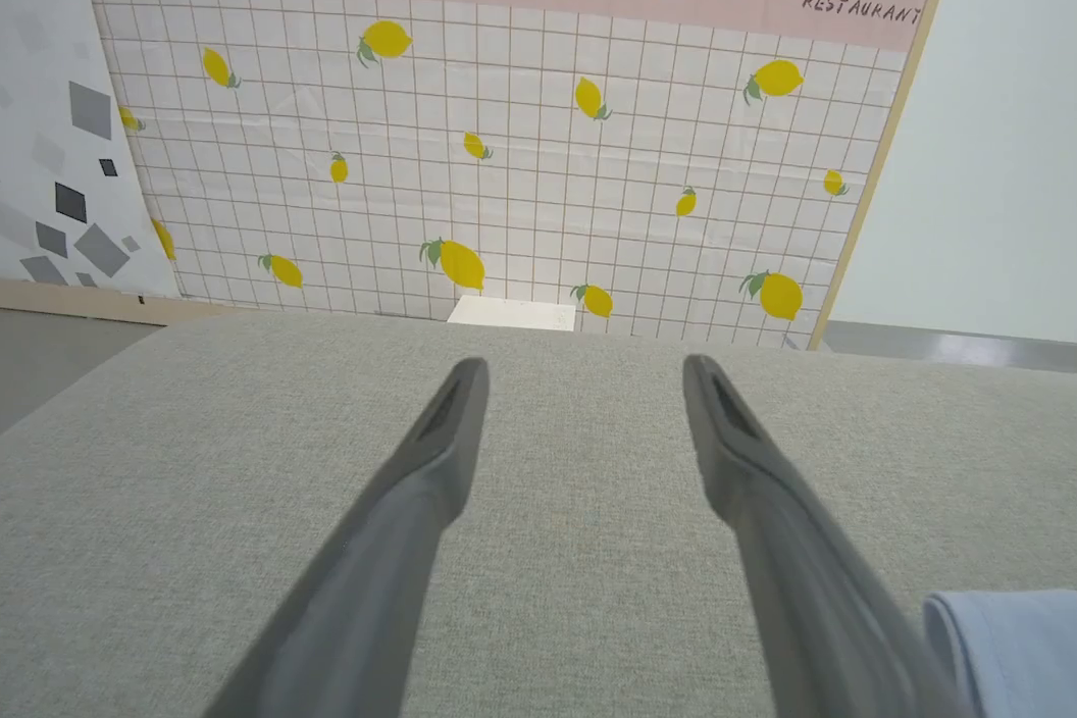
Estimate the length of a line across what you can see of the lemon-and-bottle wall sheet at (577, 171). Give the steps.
Real size ≈ 124.1 cm
Edges: (131, 137), (861, 193)
Size in pixels = √((861 − 131)² + (193 − 137)²) = 732 px
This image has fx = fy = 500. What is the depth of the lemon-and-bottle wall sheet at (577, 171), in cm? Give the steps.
Depth = focal length × real size / size in pixels = 500 × 124.1 / 732 = 84.8 cm
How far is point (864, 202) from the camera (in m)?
0.81
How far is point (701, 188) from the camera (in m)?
0.82
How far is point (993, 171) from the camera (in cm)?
94.2
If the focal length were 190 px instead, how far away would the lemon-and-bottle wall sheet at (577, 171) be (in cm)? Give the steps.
Depth = focal length × real size / size in pixels = 190 × 124.1 / 732 = 32.2 cm
